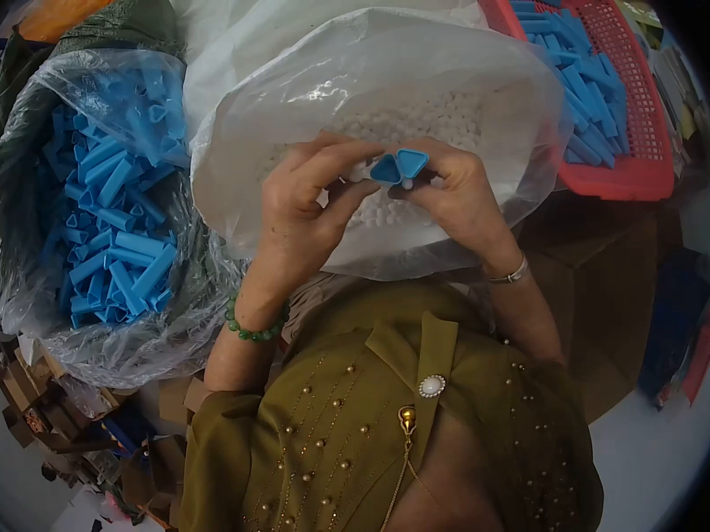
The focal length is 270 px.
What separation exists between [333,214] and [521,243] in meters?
0.524

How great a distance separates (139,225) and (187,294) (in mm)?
154

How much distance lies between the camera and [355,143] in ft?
0.566

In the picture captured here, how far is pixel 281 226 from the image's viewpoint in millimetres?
171

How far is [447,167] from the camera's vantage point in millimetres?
198

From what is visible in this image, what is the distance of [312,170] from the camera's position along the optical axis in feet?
0.537

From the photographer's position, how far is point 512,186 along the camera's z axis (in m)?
0.262

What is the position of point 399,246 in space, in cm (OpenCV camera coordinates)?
(4.9, -2.2, 30.1)

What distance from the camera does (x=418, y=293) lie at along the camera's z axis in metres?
0.323

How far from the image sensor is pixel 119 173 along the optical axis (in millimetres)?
245

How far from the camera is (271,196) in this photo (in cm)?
16.2

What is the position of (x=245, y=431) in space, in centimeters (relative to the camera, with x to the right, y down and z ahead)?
(-8.7, 13.6, 18.1)

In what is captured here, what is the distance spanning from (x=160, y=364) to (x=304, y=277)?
35.6 cm

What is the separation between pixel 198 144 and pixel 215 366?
0.221 m

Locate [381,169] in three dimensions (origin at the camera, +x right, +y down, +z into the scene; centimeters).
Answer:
(2.5, -8.7, 23.6)

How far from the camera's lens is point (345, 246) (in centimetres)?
31.1
